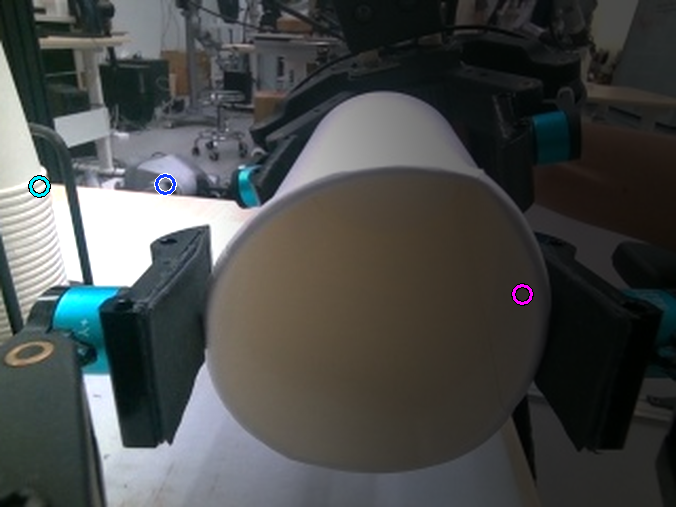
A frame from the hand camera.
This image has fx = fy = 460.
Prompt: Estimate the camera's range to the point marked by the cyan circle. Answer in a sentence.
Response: From where the picture was taken, the point marked by the cyan circle is about 25.9cm away.

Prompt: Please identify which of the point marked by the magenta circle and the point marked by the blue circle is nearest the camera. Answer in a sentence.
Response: Between the point marked by the magenta circle and the point marked by the blue circle, the one that comes first in depth is the point marked by the magenta circle.

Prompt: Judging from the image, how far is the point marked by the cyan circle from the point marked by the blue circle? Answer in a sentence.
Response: A string stretched from the point marked by the cyan circle to the point marked by the blue circle would measure 171.1cm.

